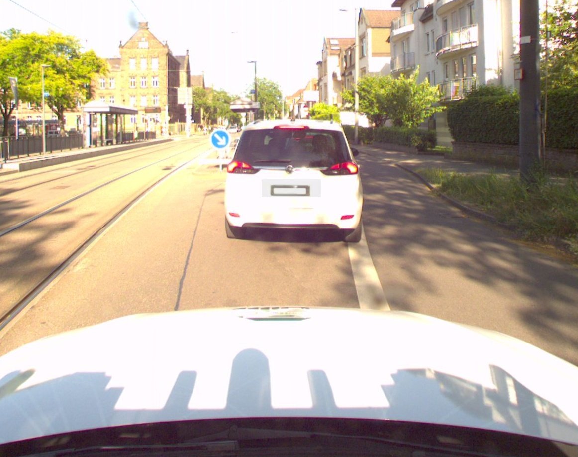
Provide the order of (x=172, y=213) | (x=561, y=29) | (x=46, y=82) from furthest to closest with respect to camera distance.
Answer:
1. (x=46, y=82)
2. (x=561, y=29)
3. (x=172, y=213)

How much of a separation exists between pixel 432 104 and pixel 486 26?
8980mm

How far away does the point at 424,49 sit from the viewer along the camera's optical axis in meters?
32.9

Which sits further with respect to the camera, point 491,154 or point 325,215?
point 491,154

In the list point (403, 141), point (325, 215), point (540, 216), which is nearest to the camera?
point (325, 215)

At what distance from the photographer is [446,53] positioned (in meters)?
27.2

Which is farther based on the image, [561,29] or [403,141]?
[403,141]

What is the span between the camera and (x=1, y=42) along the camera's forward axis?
1933 inches

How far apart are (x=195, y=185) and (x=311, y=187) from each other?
23.7 ft

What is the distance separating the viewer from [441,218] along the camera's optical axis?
8.31 meters

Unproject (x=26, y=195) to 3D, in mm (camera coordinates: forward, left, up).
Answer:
(11104, 6162, 757)

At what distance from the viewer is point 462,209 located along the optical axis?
9.35 m

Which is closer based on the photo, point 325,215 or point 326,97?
point 325,215

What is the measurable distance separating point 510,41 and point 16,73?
49592 millimetres

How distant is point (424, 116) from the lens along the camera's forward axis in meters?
28.0

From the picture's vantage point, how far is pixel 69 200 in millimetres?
10612

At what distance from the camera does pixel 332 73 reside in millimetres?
64330

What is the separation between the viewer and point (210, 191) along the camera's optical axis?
37.1ft

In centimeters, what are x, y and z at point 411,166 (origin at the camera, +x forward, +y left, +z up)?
(1712, -426, 220)

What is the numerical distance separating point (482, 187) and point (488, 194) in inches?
18.9

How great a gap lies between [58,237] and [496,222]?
658cm

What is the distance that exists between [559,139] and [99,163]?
1763cm

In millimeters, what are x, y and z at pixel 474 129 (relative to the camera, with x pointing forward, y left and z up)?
(17140, -6566, 3512)
